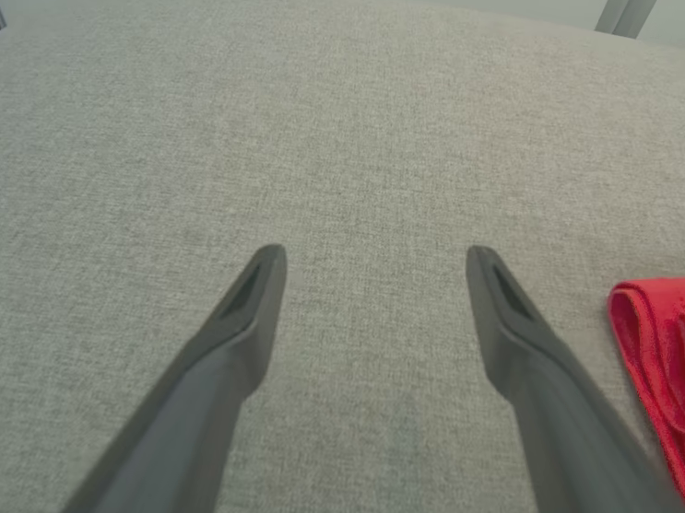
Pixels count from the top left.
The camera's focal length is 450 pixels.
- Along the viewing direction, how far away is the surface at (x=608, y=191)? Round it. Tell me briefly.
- Somewhere near 21cm.
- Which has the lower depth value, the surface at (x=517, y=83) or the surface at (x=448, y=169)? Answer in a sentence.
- The surface at (x=448, y=169) is nearer the lens.
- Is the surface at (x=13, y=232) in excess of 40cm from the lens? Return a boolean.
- false
